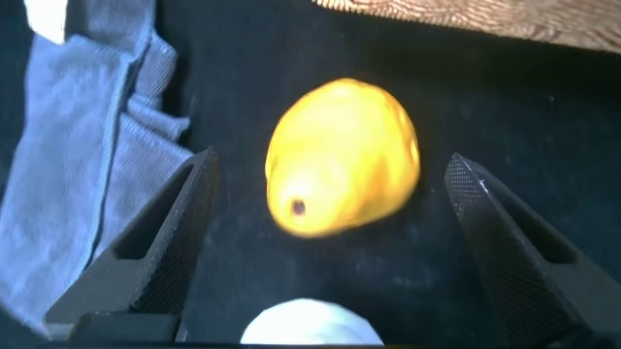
what depth is point (172, 225) at
(in inches) Answer in JSON.
=> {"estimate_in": 3.5}
Estimate the real-world distance between point (172, 225) and point (89, 170). (in inches) Answer in JSON.
=> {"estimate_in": 4.9}
Tell me the distance from the viewpoint to point (80, 152). (in inches) Answer in JSON.
=> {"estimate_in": 6.9}
Point (280, 281) from point (331, 240), distance? (in inches) Answer in JSON.
=> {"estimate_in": 1.7}
Please tell me the depth of point (88, 17) as seen from the camera. (in inches) Answer in JSON.
=> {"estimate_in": 6.3}
Which is closer to where the photo was taken from, point (454, 171) or point (89, 170)? Answer in JSON.
=> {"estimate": "point (454, 171)"}
Depth to point (331, 240), please. (in inches) Answer in JSON.
=> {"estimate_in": 7.4}
